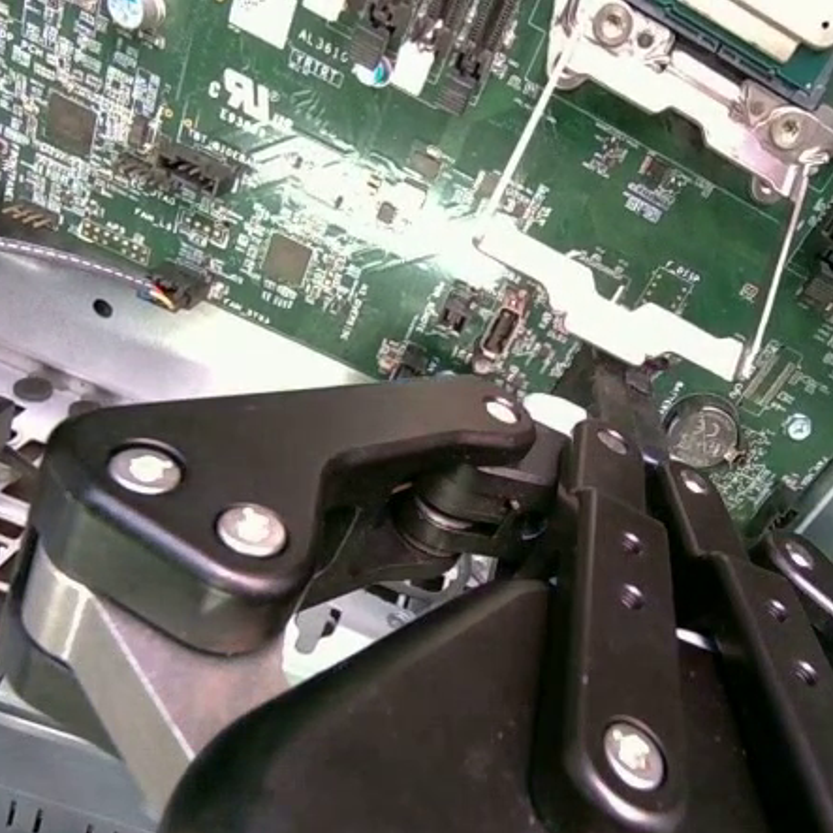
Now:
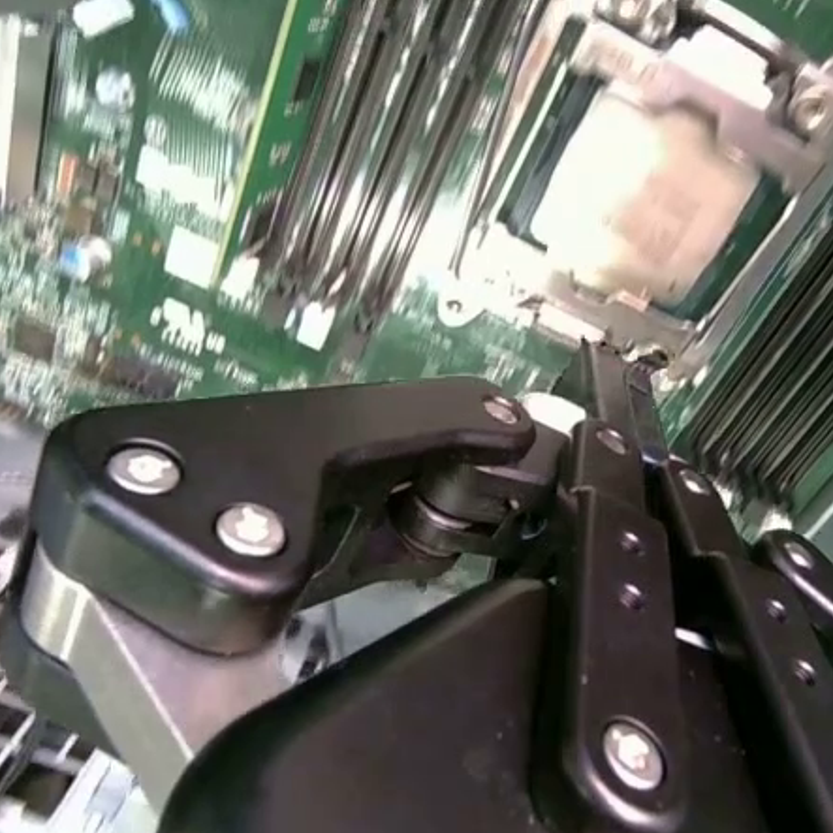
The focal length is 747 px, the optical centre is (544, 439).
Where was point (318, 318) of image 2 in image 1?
[417, 55]
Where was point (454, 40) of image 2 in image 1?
out of view
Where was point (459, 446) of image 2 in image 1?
on the gripper
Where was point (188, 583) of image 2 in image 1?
on the gripper
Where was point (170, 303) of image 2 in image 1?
[230, 75]
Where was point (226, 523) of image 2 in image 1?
on the gripper
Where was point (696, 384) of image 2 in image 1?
out of view
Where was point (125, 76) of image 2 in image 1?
out of view
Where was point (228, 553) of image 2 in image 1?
on the gripper
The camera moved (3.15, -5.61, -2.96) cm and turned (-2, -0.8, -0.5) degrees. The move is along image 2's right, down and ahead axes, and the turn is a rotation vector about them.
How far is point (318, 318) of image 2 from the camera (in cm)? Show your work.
In image 1: (417, 55)
Lens distortion: small
Corrected for the turn = (417, 55) rotated by (2, 0.8, 0.5) degrees = (429, 21)
Disparity in y = 21 - 318 = -297 px
Pixels from centre = 21 - 439 = -418 px
Depth = (focal length * move down - pixels from centre * move ahead) / disparity = (747 * (-5.61) - (-418) * (-2.96)) / (-297) = (-4190.67 - 1237.28) / (-297) = -5427.95 / (-297) = 18.3 cm
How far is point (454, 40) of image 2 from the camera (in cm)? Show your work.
In image 1: out of view, so can't triangulate
Estimated depth ≈ 16.2 cm
